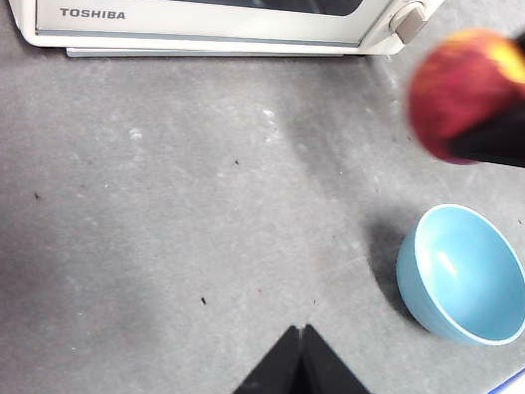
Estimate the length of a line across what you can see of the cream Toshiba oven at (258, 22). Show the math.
True size ≈ 34.2 cm
Opposite edges: (16, 22), (425, 22)
Size in pixels = 425 − 16 = 409 px
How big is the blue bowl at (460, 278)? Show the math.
True size ≈ 11.7 cm
Opposite edges: (411, 229), (517, 335)
Size in pixels = √((517 − 411)² + (335 − 229)²) = 150 px
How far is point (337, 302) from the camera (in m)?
0.363
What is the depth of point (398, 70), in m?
0.547
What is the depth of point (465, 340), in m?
0.344
